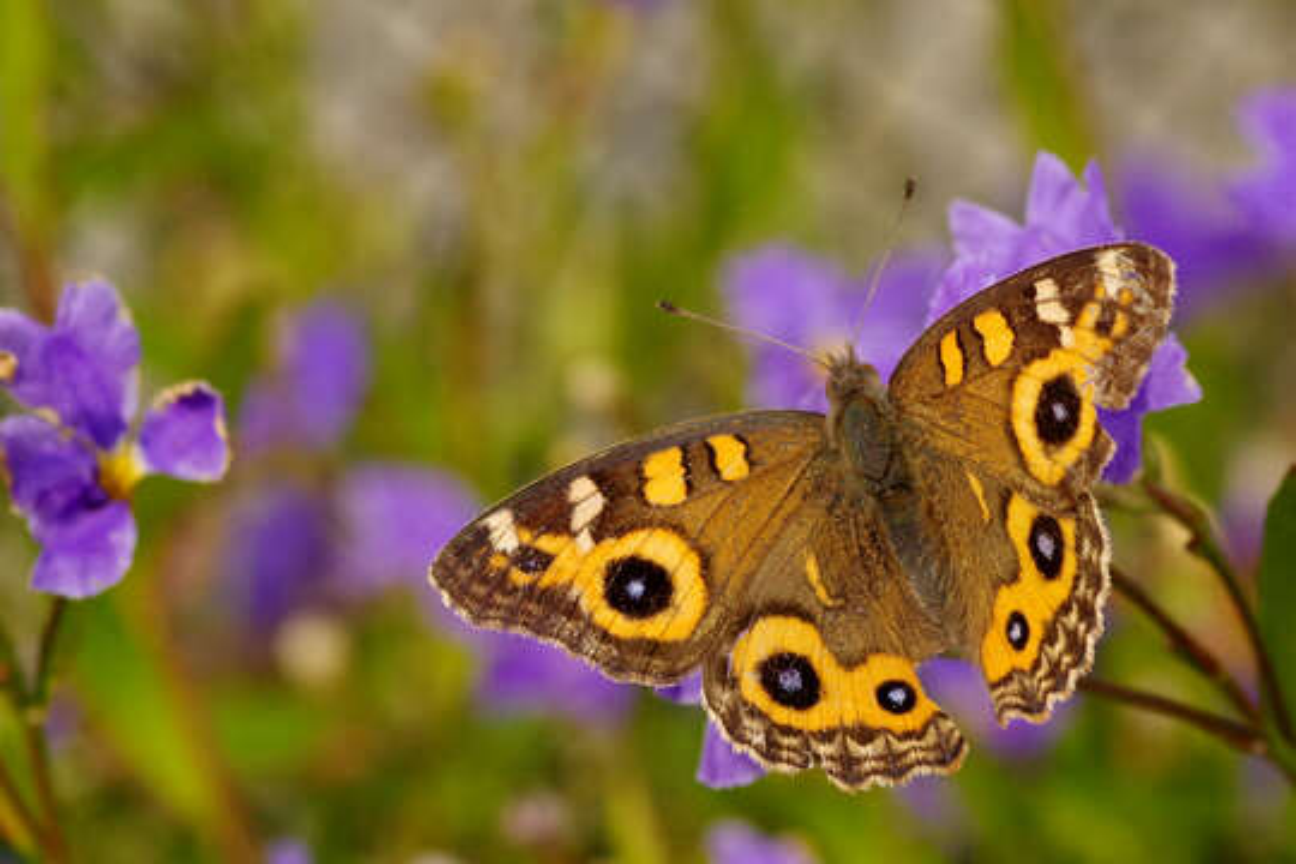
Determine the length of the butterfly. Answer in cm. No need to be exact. 4 cm.
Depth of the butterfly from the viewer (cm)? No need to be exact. 14 cm.
